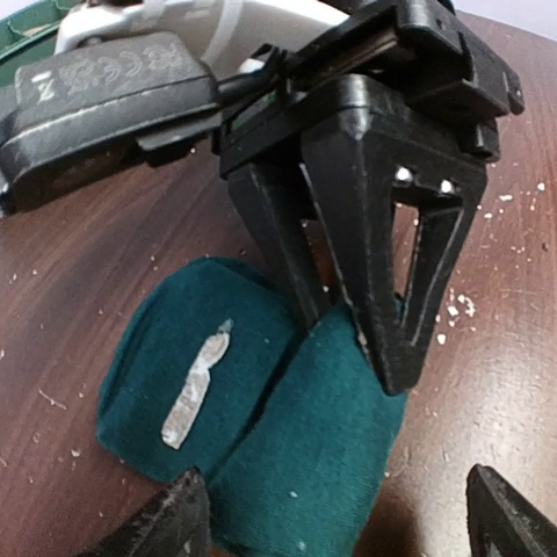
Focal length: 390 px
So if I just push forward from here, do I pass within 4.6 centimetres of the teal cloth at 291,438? yes
